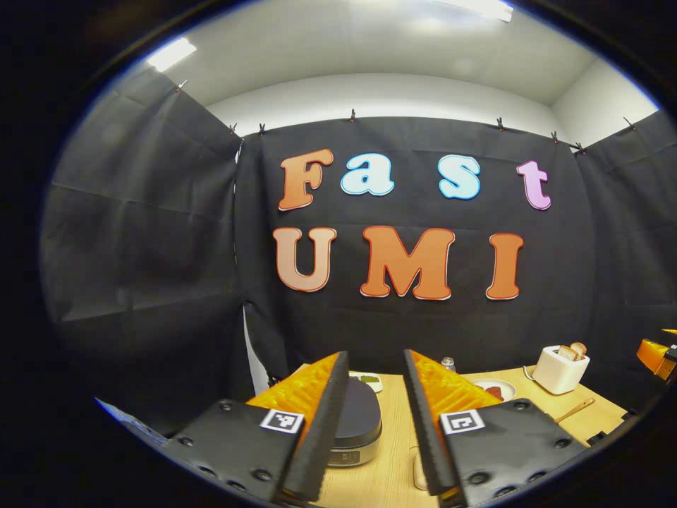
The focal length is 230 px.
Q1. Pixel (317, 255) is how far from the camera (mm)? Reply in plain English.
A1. Measured from the camera, pixel (317, 255) is 954 mm away.

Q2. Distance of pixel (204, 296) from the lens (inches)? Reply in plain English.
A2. The distance from the camera to pixel (204, 296) is 32.8 in.

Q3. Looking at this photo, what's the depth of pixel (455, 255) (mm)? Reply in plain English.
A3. Pixel (455, 255) sits 790 mm from the camera.

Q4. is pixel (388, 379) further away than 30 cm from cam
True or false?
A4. true

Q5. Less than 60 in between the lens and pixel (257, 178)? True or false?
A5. true

